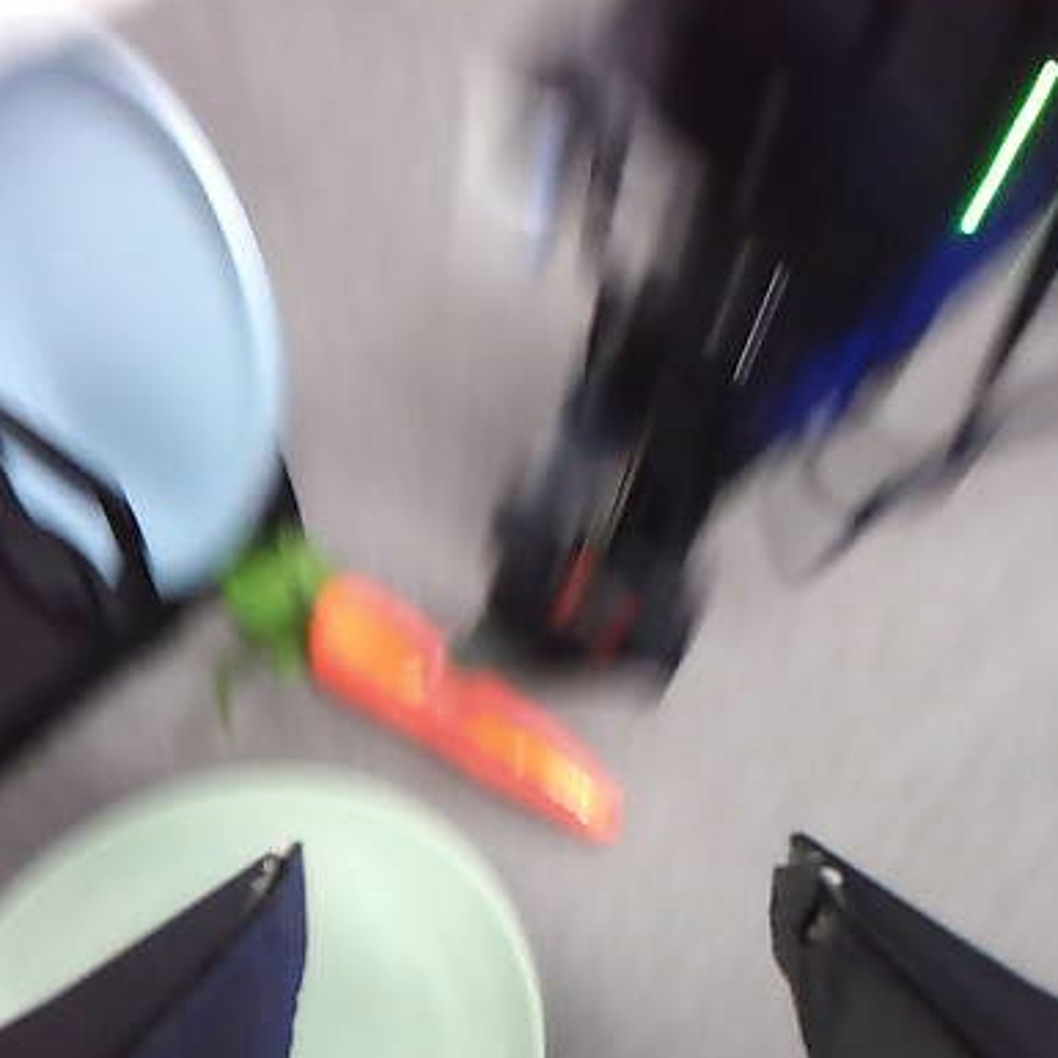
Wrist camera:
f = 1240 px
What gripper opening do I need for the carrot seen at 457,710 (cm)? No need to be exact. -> 4cm
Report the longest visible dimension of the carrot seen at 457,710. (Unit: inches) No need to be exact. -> 6in
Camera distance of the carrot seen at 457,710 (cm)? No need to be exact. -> 48cm
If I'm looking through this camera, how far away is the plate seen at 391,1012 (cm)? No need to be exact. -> 43cm
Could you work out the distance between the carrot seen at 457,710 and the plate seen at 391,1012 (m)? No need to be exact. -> 0.11m
